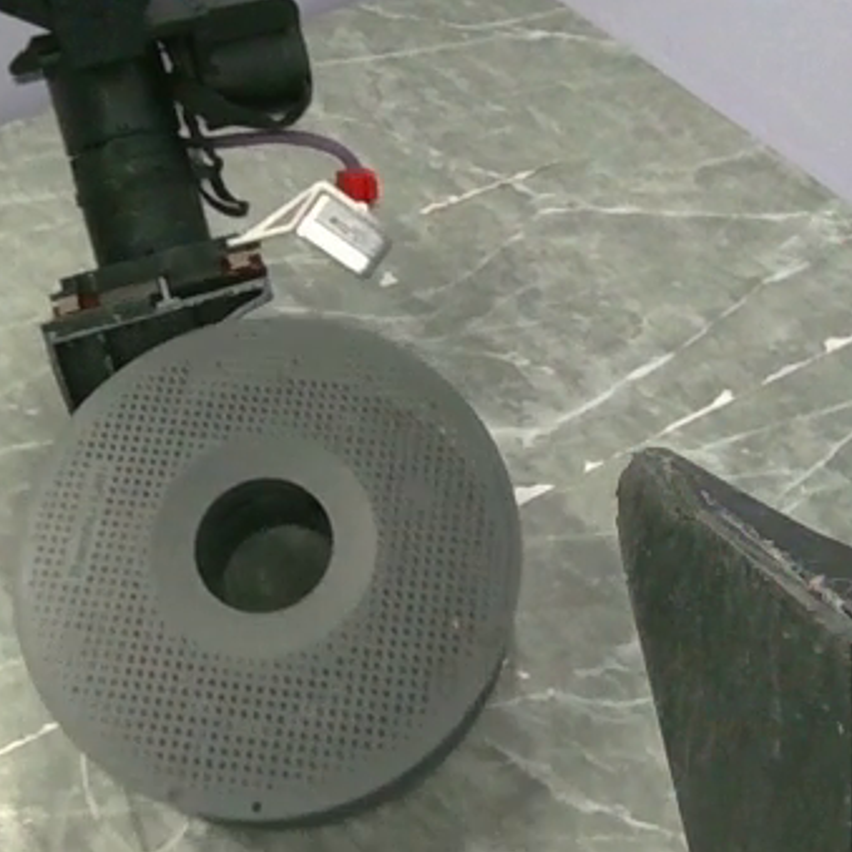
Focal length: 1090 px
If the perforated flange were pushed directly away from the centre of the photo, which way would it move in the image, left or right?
left

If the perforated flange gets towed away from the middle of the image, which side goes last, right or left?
right

